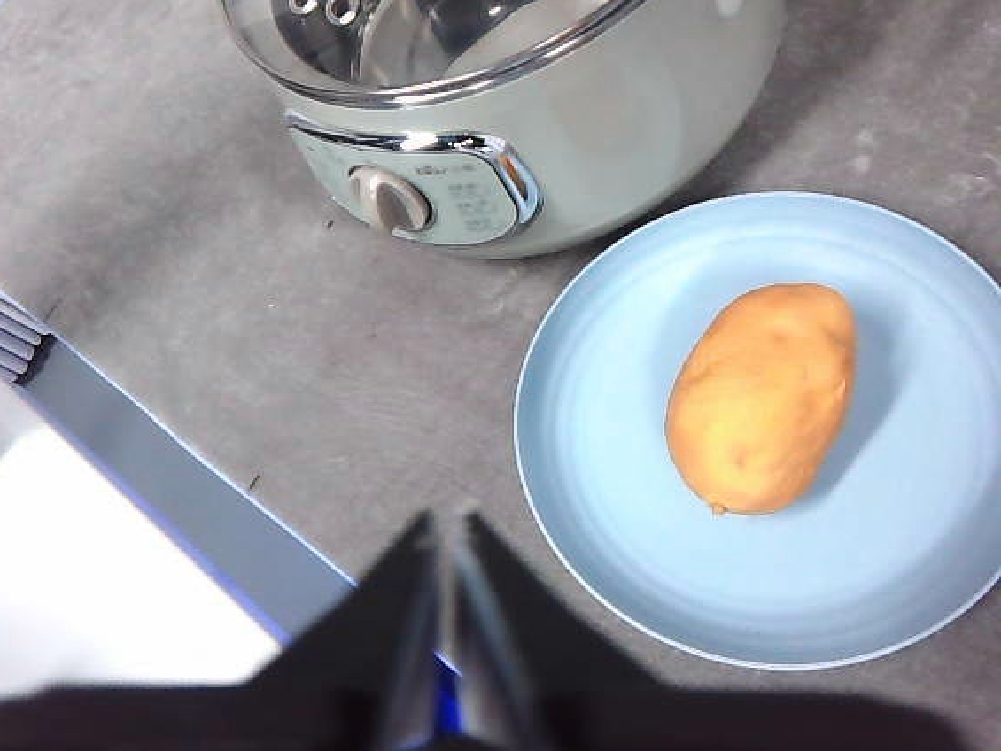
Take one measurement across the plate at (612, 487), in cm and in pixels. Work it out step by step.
Real size: about 20.0 cm
Opposite edges: (757, 193), (757, 668)
Size in the image = 668 - 193 = 475 px
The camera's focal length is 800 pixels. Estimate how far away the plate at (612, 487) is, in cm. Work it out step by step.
Distance from the camera = focal length * real size / size in the image = 800 * 20.0 / 475 = 33.7 cm
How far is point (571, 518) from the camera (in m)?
0.347
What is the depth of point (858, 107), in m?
0.382
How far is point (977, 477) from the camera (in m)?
0.301
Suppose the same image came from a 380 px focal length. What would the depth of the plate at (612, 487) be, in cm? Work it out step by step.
Distance from the camera = focal length * real size / size in the image = 380 * 20.0 / 475 = 16.0 cm
